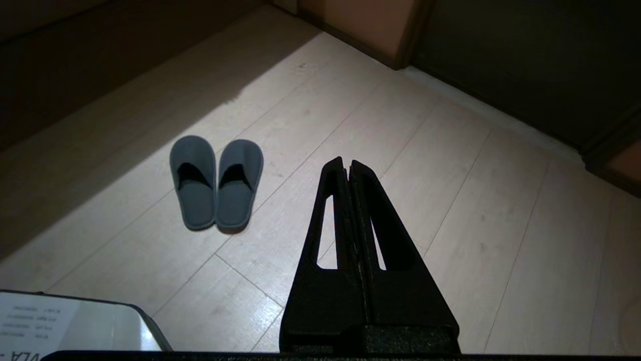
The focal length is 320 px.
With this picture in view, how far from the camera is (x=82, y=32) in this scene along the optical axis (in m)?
1.070

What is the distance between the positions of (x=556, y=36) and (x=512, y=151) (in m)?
0.338

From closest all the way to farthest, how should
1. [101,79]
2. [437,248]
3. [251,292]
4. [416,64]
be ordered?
[251,292] < [437,248] < [101,79] < [416,64]

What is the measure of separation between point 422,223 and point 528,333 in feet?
1.076

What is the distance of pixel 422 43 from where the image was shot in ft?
3.697

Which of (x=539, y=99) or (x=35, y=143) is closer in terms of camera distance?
(x=35, y=143)

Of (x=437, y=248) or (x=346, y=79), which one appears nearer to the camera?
(x=437, y=248)

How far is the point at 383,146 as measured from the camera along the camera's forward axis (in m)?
0.970

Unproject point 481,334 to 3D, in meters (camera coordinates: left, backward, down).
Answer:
(-0.346, -0.698, 0.333)

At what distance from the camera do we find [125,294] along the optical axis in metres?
0.653

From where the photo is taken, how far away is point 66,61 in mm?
989

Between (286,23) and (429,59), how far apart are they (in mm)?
562

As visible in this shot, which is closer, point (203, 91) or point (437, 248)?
point (437, 248)

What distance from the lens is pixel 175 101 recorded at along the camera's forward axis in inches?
37.81

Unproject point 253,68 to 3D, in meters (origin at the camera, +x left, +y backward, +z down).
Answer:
(0.231, -1.086, -0.377)

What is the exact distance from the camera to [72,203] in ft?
2.442

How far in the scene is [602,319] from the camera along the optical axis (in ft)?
2.452

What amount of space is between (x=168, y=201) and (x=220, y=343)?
0.355 m

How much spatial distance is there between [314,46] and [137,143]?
698mm

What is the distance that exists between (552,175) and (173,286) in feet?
3.594

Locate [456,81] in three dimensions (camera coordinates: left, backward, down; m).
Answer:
(-0.479, -1.146, -0.353)

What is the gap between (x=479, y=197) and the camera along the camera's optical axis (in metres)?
0.910

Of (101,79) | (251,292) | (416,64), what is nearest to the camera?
(251,292)
